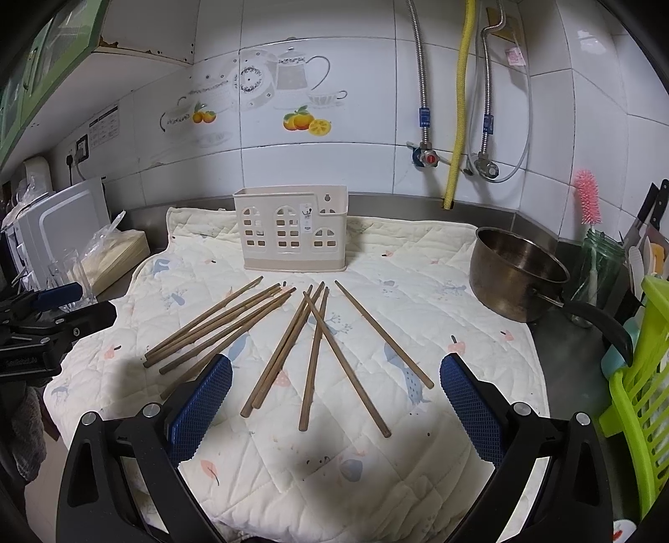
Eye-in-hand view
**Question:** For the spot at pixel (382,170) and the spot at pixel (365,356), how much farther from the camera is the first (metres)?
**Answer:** 0.208 m

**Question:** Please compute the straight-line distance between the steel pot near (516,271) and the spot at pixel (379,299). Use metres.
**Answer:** 0.210 m

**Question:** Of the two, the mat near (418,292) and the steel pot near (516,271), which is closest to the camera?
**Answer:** the steel pot

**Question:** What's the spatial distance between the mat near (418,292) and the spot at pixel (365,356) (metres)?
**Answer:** 0.164 m

